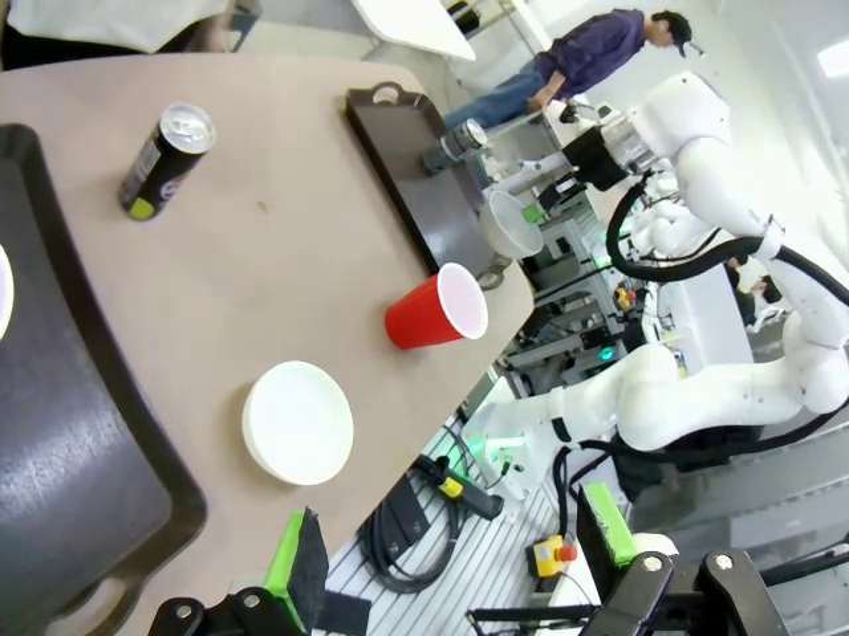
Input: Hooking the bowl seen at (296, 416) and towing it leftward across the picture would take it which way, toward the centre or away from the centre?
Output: away from the centre
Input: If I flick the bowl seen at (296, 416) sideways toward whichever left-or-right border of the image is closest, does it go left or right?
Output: left
